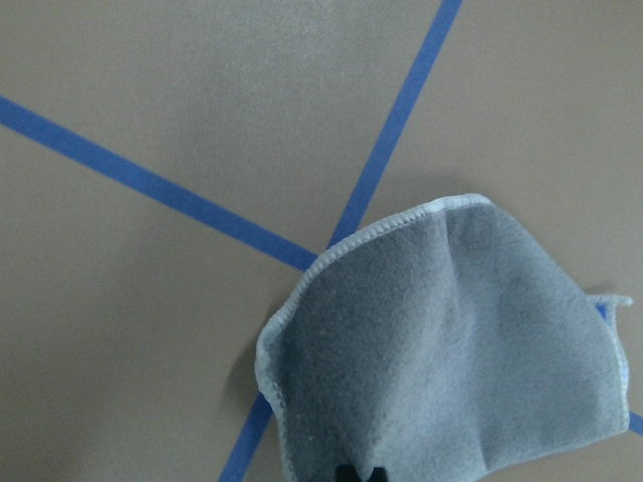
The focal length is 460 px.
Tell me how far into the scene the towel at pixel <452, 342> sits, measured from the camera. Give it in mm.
210 millimetres.
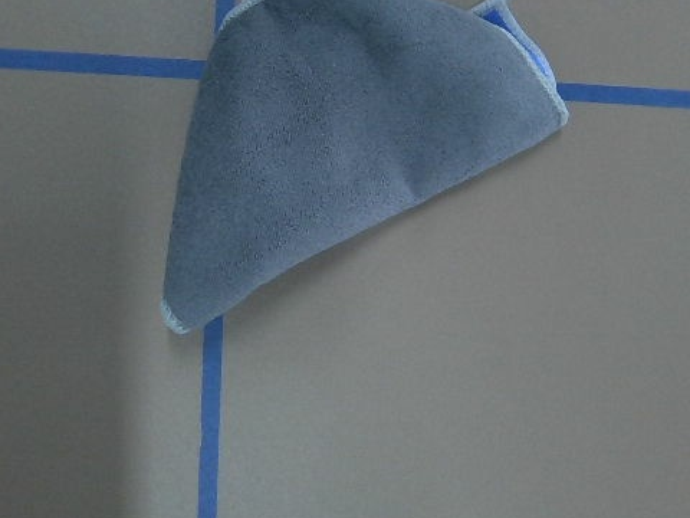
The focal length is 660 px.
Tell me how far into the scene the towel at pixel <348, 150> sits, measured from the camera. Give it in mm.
347 millimetres.
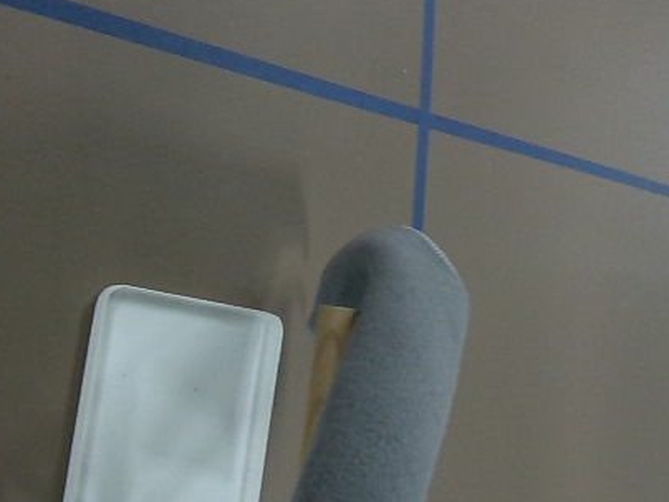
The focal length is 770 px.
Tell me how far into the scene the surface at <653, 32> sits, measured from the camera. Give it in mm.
704 millimetres.
